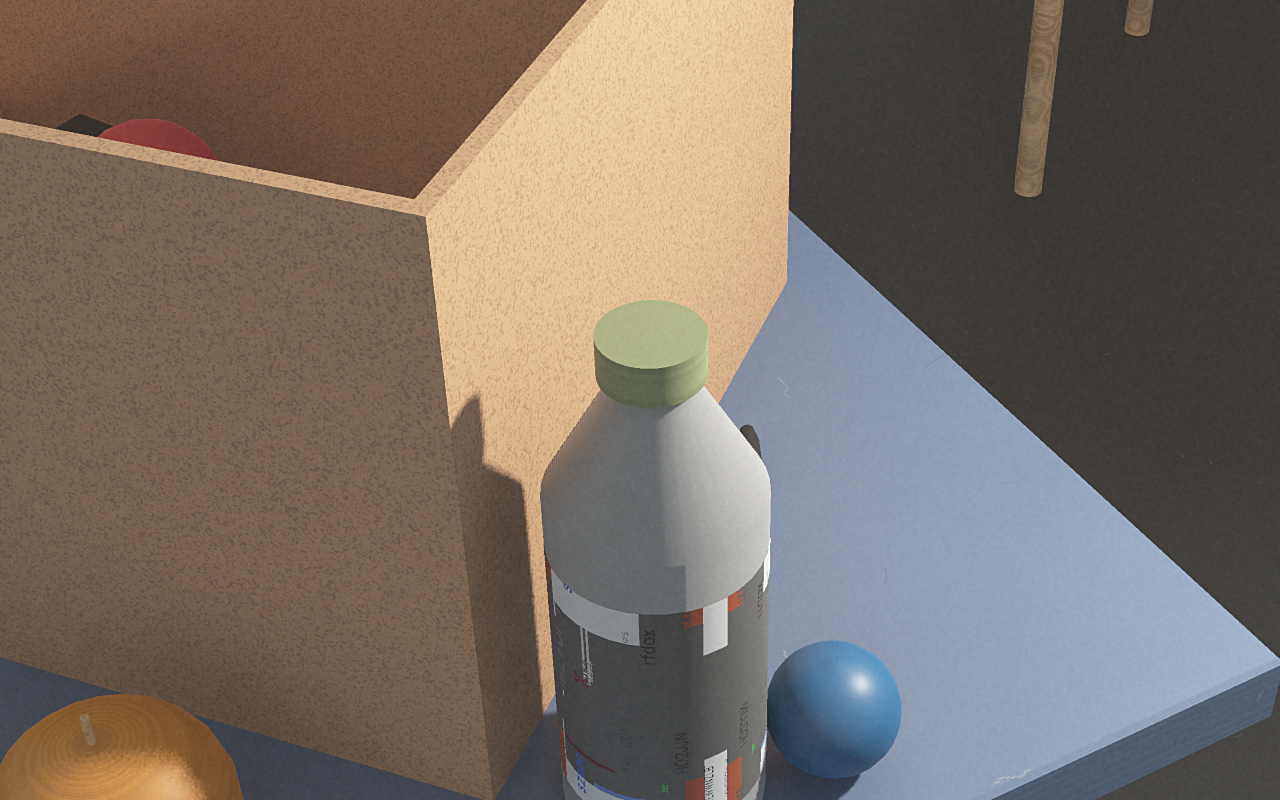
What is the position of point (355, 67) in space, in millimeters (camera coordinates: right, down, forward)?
(-123, -143, 835)

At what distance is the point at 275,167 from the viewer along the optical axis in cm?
88.8

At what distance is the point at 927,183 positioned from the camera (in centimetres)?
201.0

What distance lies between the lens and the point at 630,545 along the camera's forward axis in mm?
514

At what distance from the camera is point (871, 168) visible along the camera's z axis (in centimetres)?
203.6

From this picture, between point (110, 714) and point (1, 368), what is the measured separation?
0.107 metres

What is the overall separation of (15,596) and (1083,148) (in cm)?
160.3

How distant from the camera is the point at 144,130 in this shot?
806 mm

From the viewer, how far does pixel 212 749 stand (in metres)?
0.562

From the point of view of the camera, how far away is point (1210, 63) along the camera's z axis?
2.189m

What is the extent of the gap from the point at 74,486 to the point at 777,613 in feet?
0.785

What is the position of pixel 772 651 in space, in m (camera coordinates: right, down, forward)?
(0.045, 0.085, 0.658)

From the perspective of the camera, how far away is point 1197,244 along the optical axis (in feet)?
6.265

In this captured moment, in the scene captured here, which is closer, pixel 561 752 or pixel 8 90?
pixel 561 752

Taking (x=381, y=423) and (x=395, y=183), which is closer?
(x=381, y=423)

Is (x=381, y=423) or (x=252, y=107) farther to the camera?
(x=252, y=107)

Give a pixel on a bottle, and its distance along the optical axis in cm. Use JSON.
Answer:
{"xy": [658, 575], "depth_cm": 51.6}

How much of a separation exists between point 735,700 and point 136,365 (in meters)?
0.195
